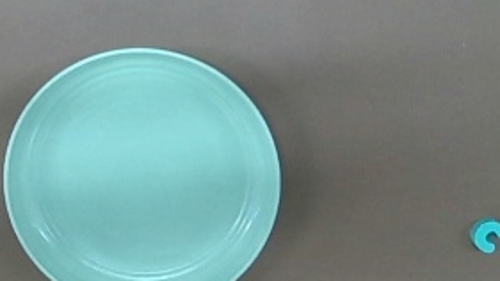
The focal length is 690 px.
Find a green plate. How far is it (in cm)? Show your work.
Pixel: (143, 166)
Endpoints: (46, 85), (237, 276)
Size in the image = sqrt((237 - 46)**2 + (276 - 85)**2) = 270 px
Physical size ~ 19.6 cm
Distance = focal length * physical size / size in the image = 690 * 19.6 / 270 = 50.1 cm
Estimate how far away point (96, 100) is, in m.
0.50
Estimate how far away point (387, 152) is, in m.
0.51
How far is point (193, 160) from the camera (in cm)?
50.9
